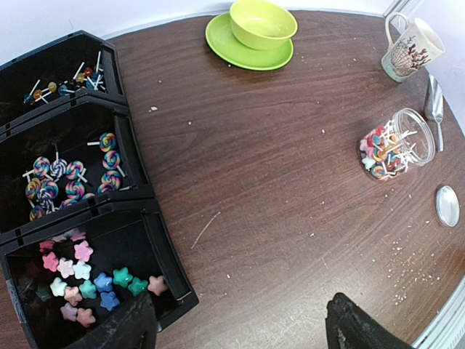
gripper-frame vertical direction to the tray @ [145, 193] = down
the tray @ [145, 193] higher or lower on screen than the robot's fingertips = higher
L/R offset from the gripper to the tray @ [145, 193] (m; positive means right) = -0.098
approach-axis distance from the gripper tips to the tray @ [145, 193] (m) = 0.149
